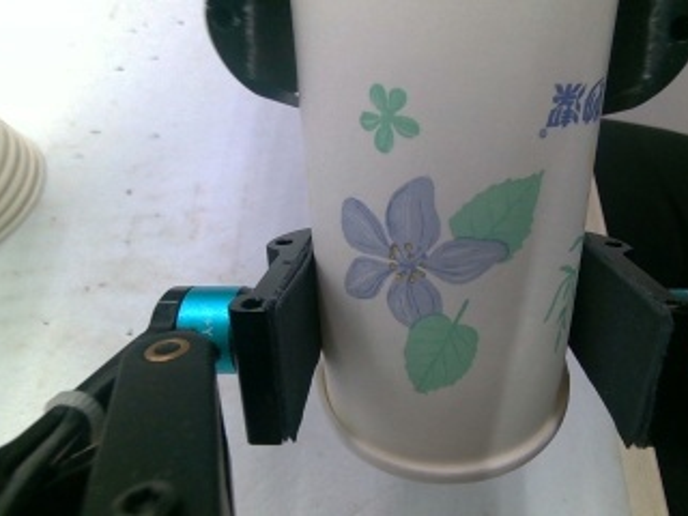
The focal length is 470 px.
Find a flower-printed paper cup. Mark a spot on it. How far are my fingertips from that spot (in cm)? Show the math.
Where the fingertips would meet: pixel (441, 288), depth ≈ 11.4 cm
Flower-printed paper cup: pixel (454, 84), depth ≈ 5.8 cm
Ahead = object depth - fingertip depth = 5.8 - 11.4 = -5.6 cm
Right of the fingertips ≈ -0.3 cm
Down from the fingertips ≈ -2.9 cm
Straight-line distance = sqrt(ahead^2 + right^2 + down^2) = sqrt((-5.6)^2 + (-0.3)^2 + (-2.9)^2) = 6.3 cm
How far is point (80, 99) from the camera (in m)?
0.242
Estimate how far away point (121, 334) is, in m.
0.186
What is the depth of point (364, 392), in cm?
8.5
